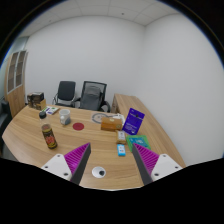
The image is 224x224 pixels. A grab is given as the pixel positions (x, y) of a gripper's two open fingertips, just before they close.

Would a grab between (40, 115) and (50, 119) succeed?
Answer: Yes

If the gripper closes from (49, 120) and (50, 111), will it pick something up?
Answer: No

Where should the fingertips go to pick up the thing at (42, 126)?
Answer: [[38, 121], [49, 116]]

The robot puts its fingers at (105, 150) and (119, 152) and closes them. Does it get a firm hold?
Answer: No

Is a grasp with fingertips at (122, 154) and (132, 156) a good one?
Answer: No

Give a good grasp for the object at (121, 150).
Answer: [[114, 150], [127, 151]]

